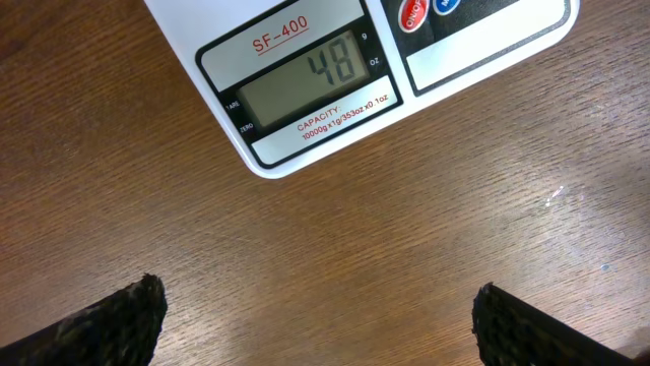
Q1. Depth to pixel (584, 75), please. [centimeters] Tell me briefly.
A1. In this image, the depth of pixel (584, 75) is roughly 15.4 centimetres.

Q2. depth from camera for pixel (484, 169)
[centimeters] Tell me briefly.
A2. The estimated depth of pixel (484, 169) from the camera is 16.7 centimetres.

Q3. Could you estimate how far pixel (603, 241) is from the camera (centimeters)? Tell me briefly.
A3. The depth of pixel (603, 241) is 18.2 centimetres.

